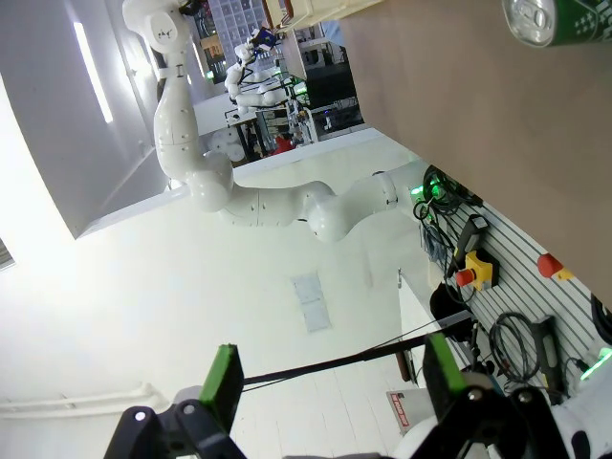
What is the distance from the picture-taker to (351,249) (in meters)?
2.236

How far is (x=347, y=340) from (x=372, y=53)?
2.295 m

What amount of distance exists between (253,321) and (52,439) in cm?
265.5

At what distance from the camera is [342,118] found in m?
3.353

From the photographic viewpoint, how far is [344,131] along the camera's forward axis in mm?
3156

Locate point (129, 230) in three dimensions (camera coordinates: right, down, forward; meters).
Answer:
(-1.092, -0.048, 1.893)

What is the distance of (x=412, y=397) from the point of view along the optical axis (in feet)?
3.718

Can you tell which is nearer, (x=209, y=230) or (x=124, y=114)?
(x=209, y=230)

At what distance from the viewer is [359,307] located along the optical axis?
250.8 cm

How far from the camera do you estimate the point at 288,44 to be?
277.3 centimetres

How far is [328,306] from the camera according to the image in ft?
8.007

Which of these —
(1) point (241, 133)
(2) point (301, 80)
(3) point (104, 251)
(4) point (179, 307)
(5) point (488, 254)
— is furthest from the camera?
(1) point (241, 133)

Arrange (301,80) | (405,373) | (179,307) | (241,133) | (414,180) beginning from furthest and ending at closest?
(241,133)
(301,80)
(179,307)
(405,373)
(414,180)

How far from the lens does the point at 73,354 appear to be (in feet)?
7.428

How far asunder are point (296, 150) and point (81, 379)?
264.3 centimetres

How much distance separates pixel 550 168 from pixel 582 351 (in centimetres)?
36.7

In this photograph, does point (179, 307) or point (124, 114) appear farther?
point (124, 114)

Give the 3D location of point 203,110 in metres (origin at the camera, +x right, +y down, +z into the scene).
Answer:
(-1.683, -2.009, 4.989)

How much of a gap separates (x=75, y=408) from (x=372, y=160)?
3495 mm

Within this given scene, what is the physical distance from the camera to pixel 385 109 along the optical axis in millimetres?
813

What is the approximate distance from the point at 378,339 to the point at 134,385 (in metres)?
2.123

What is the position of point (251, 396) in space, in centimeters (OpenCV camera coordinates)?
(-48.9, 130.6, 264.8)

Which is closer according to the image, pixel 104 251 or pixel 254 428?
pixel 104 251
